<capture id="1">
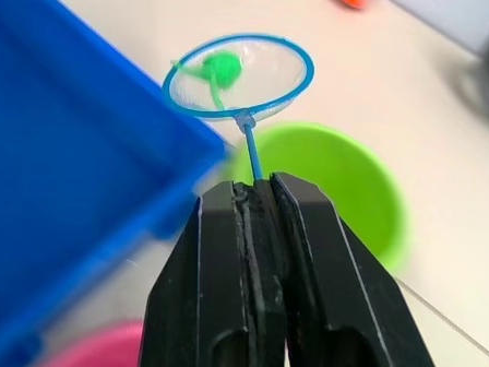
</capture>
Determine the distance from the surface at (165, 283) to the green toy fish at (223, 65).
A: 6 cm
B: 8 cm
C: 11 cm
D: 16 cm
D

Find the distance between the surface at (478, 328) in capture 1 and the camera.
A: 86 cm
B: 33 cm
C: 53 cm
B

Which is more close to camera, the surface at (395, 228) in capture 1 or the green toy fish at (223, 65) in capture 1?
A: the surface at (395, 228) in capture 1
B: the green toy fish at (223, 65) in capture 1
B

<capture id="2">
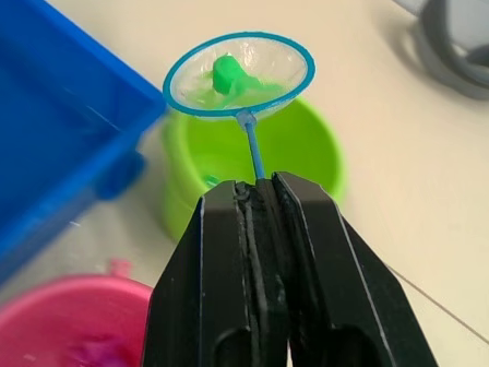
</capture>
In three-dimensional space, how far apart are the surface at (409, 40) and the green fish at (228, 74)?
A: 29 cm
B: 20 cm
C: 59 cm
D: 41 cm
D

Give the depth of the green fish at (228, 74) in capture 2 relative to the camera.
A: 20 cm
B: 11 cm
A

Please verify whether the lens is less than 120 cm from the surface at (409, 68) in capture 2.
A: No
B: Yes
B

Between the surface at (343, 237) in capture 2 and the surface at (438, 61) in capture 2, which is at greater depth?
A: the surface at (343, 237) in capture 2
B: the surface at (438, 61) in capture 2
B

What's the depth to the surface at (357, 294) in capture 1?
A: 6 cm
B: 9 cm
A

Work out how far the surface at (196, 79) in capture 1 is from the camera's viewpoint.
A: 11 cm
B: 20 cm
B

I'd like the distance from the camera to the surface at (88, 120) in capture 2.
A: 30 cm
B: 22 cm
A

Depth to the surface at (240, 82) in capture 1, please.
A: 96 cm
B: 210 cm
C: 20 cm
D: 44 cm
C

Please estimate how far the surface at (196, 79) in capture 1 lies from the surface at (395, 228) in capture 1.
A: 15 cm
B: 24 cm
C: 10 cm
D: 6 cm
A

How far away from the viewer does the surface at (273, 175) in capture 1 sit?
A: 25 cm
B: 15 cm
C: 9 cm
C

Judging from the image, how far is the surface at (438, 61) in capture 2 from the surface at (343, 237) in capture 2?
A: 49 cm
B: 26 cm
A

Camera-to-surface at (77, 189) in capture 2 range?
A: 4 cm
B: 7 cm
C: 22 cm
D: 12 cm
C

